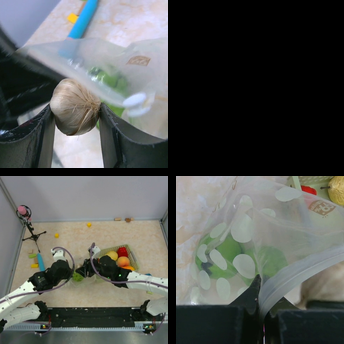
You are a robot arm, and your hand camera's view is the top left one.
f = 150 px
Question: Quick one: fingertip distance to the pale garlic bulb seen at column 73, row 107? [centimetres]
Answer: around 2.8 cm

